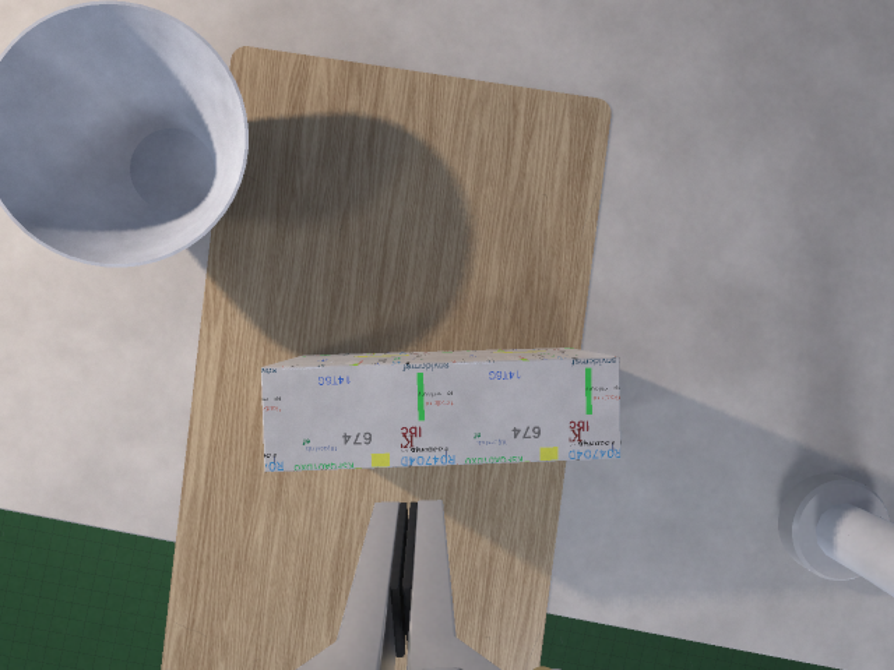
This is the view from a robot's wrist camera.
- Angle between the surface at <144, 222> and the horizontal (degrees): 56
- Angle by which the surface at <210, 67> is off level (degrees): 59
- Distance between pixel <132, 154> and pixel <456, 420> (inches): 13.8
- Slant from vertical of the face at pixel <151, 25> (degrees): 30
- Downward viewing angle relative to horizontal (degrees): 87
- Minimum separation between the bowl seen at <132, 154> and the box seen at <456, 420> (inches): 3.9
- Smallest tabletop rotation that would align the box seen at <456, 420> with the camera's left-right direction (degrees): 1
